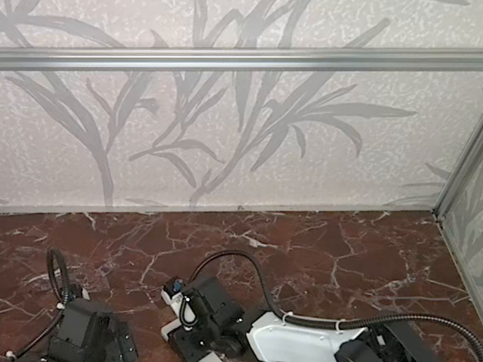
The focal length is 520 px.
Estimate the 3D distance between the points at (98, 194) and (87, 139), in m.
0.17
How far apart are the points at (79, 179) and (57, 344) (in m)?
0.61
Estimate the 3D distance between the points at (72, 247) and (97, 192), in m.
0.16
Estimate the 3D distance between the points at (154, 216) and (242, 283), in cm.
27.9
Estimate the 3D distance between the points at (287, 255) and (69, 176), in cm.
53.6
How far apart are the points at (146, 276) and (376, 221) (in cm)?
56.6
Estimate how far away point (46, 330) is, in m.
0.71
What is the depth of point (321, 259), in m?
1.17
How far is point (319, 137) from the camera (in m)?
1.15
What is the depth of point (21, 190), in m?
1.25
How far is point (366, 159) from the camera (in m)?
1.19
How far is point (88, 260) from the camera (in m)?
1.16
